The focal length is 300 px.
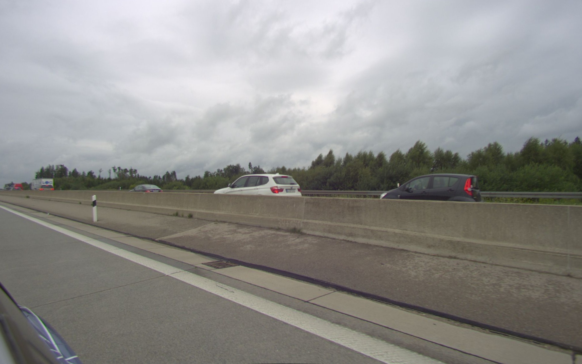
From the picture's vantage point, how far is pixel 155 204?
43.8 feet

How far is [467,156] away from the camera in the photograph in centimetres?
5034

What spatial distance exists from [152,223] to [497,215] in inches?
413

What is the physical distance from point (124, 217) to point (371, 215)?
11526 millimetres

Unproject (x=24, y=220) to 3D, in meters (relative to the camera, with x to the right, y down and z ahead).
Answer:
(-12.57, 1.85, 14.50)

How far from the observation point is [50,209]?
20.9 m

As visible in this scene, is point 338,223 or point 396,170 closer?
point 338,223

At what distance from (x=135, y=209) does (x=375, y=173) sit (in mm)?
44815

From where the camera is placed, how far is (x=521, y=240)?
15.1 feet

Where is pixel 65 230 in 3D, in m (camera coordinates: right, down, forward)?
(-7.90, 1.71, 10.78)

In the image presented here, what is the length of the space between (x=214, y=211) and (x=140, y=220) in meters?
3.70

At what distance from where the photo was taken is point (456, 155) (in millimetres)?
52800

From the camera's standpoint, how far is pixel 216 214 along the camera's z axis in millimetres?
10159

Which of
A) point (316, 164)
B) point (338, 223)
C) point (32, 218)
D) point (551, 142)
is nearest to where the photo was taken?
point (338, 223)

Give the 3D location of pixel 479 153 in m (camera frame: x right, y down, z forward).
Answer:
(29.10, -3.95, 45.72)

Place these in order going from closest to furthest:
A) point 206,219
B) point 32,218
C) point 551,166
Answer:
point 206,219
point 32,218
point 551,166

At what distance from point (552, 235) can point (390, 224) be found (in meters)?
2.43

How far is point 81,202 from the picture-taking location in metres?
21.1

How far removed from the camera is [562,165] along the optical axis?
128ft

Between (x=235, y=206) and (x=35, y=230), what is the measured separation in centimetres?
744

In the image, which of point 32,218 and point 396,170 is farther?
point 396,170

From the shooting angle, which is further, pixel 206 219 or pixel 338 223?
pixel 206 219

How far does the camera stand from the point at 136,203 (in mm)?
14822
